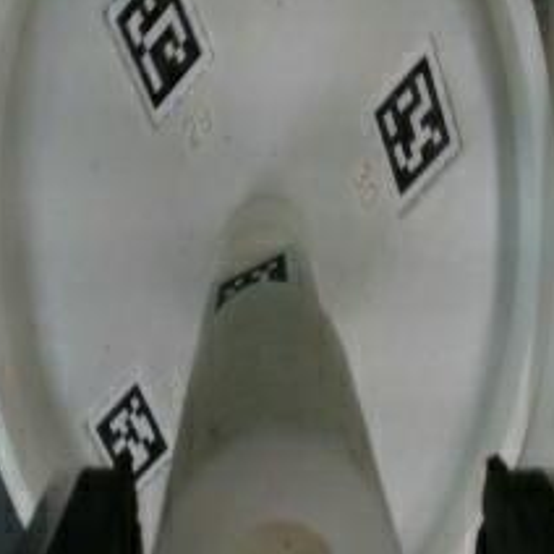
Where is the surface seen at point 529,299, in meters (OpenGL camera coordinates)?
(0.092, -0.005, -0.150)

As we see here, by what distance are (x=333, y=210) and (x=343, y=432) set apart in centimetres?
8.9

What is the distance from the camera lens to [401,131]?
14.6 cm

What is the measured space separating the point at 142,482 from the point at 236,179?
3.18 inches

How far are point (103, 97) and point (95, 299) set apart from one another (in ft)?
0.137

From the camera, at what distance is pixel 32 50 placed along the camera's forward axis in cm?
13.6

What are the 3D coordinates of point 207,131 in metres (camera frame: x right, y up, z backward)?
(-0.024, 0.028, -0.144)

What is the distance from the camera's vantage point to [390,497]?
0.175 m

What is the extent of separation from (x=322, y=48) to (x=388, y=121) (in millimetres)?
27

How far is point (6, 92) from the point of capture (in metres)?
0.136

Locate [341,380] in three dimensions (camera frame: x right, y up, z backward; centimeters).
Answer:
(1.3, -1.2, -8.1)

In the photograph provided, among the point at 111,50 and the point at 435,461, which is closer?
the point at 111,50

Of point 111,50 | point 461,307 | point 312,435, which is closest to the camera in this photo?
point 312,435

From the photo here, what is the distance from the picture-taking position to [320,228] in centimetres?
15.2

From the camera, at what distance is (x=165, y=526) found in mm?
64

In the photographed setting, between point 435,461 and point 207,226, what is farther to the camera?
point 435,461

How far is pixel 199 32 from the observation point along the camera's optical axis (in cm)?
13.8

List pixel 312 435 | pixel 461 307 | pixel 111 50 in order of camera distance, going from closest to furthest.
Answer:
1. pixel 312 435
2. pixel 111 50
3. pixel 461 307

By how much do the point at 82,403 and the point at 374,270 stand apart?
11.6 cm

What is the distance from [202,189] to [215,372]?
76mm

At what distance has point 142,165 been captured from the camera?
5.71 inches

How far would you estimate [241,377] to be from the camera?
7.2 centimetres

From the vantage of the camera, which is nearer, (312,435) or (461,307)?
(312,435)
